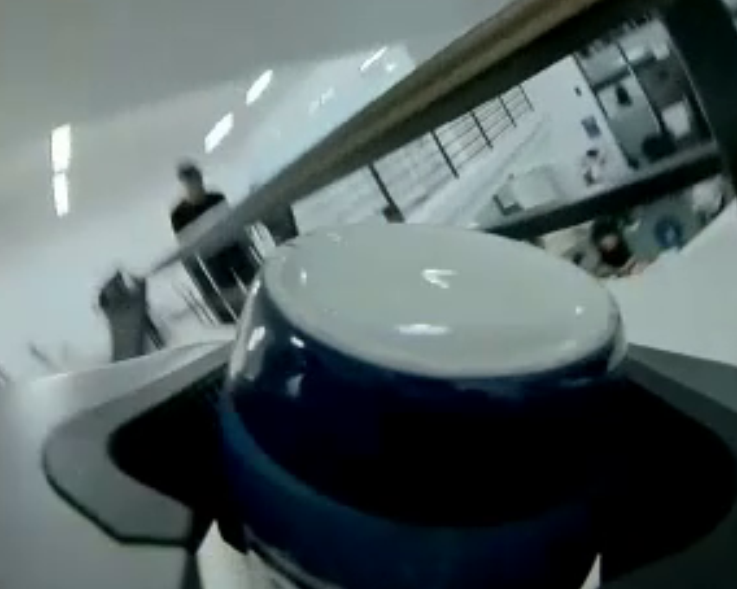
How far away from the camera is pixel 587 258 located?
16.519 ft

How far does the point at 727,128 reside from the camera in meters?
0.254

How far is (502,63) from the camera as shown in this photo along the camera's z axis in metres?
0.350

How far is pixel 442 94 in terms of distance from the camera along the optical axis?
413 mm

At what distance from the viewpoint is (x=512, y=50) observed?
0.332 m

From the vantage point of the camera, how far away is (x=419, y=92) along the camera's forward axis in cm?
43.2

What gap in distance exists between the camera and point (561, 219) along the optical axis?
1.554 feet

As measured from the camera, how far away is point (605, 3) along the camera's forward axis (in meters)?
0.251

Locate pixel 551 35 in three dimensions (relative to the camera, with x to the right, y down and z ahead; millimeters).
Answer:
(182, -248, 301)

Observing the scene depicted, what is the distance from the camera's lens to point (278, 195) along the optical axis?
75.6 cm
